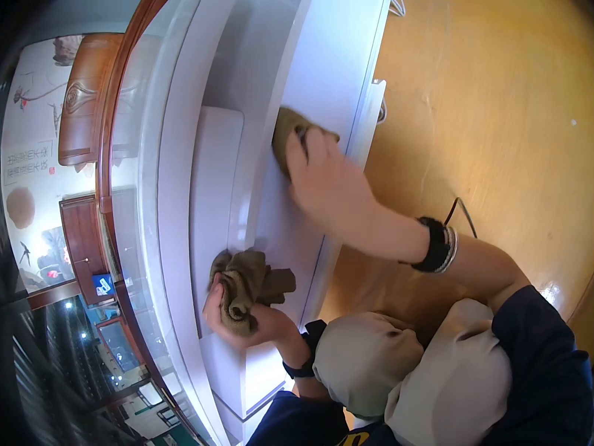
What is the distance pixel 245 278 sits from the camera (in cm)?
22.7

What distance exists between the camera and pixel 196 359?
0.840 ft

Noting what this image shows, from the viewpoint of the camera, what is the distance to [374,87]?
1.026 ft

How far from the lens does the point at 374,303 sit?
0.564 m

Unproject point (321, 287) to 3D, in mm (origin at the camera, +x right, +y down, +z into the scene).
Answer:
(48, 130, 450)

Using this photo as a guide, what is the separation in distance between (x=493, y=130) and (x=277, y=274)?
52.4 centimetres

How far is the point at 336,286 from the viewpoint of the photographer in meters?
0.648

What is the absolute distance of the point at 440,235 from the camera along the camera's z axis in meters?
0.219

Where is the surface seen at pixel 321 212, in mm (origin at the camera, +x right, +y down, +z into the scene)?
(24, -10, 223)

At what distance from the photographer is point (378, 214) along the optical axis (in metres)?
0.219

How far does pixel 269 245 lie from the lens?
0.953 feet

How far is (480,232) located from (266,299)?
43.5cm

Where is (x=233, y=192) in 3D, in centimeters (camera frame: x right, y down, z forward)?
(-6.9, -3.3, 24.2)

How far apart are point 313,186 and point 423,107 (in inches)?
15.53

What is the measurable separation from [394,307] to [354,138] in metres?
0.431

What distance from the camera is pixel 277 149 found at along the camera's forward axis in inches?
8.67
